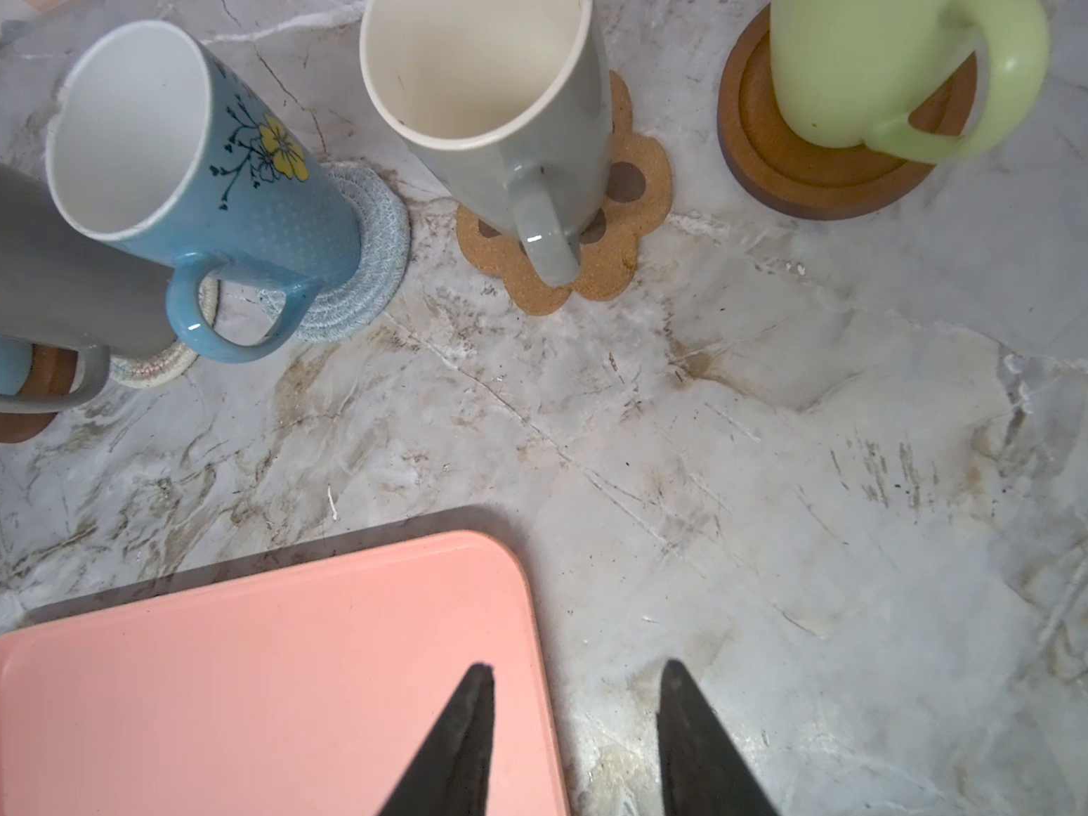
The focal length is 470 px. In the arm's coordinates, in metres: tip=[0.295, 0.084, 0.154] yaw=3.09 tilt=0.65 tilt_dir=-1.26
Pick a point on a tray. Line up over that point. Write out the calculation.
Tray: at (240, 694)
Where the gripper would land: (646, 568)
Error right in the picture ~ -0.233 m
Error up in the picture ~ -0.074 m
Picture right, in the arm's axes = (cos(yaw), sin(yaw)) = (cos(3.09), sin(3.09)) = (-0.999, 0.052)
Picture up, in the arm's axes = (-sin(yaw), cos(yaw)) = (-0.052, -0.999)
Move = error right * picture right + error up * picture up = -0.233 * (-0.999, 0.052) + (-0.074) * (-0.052, -0.999) = (0.237, 0.062) m
New position = tip + move = (0.295, 0.084) + (0.237, 0.062) = (0.532, 0.146) m
Distance to move = sqrt(0.237**2 + 0.062**2) = 0.245 m
Already lined up (within 0.02 m)? 0.245 >= 0.02, so no
